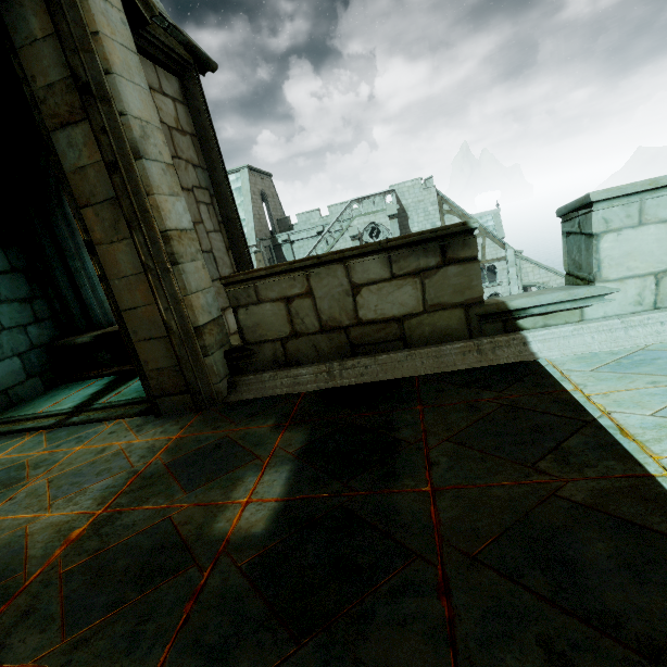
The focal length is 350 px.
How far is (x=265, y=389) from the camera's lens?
12.2ft

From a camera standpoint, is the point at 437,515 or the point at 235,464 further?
the point at 235,464

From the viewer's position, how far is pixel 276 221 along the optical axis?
34.5m

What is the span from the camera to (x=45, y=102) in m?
2.95

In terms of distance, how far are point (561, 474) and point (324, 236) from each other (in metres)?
27.9

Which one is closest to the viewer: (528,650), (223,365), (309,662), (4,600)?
(528,650)

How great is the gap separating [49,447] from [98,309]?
322 centimetres

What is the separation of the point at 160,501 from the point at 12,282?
5.53 m

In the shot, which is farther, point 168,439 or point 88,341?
point 88,341

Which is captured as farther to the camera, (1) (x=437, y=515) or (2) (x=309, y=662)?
(1) (x=437, y=515)

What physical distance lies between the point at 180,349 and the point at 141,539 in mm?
1796

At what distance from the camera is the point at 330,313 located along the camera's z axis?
3.52m

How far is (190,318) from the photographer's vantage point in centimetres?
353

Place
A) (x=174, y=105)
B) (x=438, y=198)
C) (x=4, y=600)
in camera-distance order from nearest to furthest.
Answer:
(x=4, y=600) → (x=174, y=105) → (x=438, y=198)

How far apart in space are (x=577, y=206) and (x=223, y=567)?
12.4 ft

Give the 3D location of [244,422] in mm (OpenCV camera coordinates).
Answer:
(-811, 805, 3187)

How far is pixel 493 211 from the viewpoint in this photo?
38.7 m

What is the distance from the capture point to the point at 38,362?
5812 mm

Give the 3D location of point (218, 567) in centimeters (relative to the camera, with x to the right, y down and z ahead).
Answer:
(-57, 116, 175)

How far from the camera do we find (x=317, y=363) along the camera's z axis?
3.71 meters

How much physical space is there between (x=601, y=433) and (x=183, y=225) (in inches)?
151

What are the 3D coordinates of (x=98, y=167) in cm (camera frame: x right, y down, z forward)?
(-208, -147, 305)

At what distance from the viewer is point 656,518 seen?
1.47 meters
